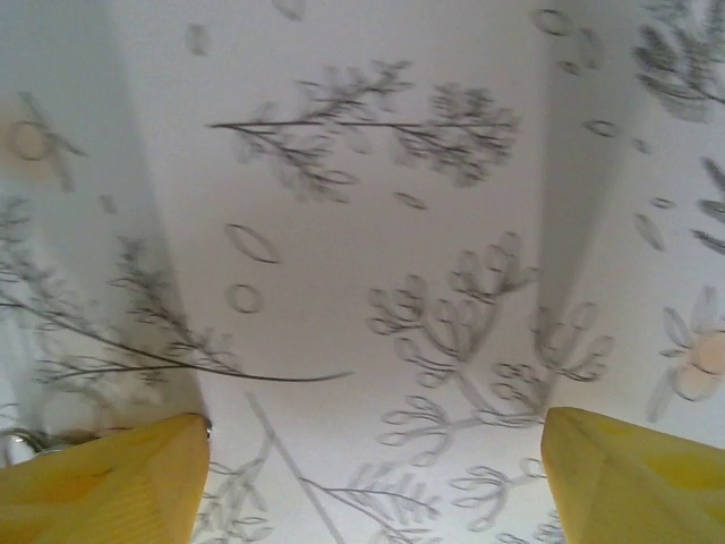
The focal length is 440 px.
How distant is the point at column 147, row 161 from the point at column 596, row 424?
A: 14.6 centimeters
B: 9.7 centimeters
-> B
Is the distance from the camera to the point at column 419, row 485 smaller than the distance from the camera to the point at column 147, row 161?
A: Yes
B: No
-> B
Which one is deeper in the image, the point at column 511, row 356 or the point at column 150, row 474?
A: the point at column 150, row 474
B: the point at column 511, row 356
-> B
